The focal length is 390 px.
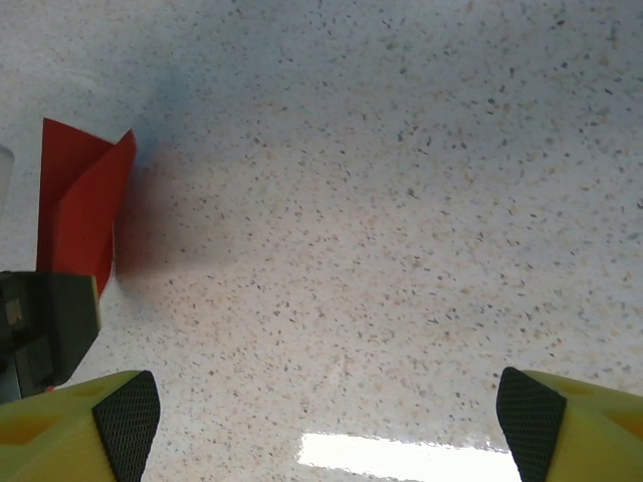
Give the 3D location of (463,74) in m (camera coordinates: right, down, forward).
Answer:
(0.072, -0.087, 0.200)

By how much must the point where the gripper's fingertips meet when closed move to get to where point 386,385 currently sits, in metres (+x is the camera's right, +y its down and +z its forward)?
(0.033, 0.042, 0.121)

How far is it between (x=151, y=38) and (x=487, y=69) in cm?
26.4

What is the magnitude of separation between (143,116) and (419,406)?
0.294 meters

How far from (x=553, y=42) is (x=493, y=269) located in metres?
0.110

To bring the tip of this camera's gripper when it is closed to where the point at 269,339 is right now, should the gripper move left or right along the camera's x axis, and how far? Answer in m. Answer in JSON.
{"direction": "left", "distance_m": 0.035}

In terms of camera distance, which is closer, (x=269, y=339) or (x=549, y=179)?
(x=549, y=179)

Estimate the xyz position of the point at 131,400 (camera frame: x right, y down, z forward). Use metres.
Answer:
(-0.040, 0.033, 0.082)

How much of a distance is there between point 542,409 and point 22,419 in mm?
97

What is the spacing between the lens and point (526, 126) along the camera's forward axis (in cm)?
18.6

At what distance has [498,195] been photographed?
0.191 m

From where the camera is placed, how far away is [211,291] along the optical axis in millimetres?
275

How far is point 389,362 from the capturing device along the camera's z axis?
0.699ft

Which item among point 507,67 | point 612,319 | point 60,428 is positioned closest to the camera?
point 60,428

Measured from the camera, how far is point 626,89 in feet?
0.551

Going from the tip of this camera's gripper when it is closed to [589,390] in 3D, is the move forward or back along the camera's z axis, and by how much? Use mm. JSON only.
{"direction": "back", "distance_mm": 17}

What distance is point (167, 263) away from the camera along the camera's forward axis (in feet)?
0.974

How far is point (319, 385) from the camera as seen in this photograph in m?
0.233

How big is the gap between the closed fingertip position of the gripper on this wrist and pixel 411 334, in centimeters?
12.5

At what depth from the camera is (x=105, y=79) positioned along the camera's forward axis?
34.3 centimetres

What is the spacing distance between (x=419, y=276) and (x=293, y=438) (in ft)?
0.417

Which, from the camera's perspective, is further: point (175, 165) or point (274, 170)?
point (175, 165)

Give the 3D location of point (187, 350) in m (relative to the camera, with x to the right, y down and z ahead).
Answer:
(-0.098, 0.077, 0.284)

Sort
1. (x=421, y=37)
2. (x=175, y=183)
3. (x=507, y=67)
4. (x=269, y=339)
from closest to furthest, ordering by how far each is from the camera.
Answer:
1. (x=507, y=67)
2. (x=421, y=37)
3. (x=269, y=339)
4. (x=175, y=183)

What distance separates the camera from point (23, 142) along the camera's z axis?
40.5 centimetres

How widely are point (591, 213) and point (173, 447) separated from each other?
30.4 cm

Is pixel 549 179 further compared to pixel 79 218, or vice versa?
pixel 79 218
